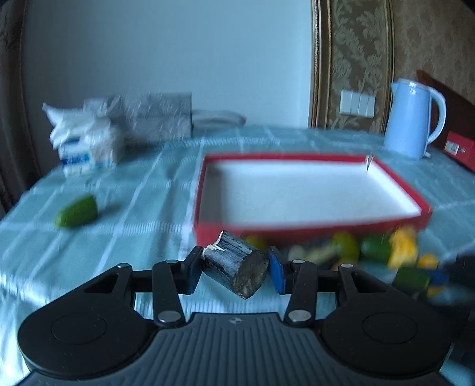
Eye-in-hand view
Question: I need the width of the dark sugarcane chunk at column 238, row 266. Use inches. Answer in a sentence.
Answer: Measured across, the dark sugarcane chunk at column 238, row 266 comes to 1.6 in.

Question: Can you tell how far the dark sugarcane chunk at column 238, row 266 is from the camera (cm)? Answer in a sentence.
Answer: In camera coordinates, the dark sugarcane chunk at column 238, row 266 has a depth of 12.2 cm.

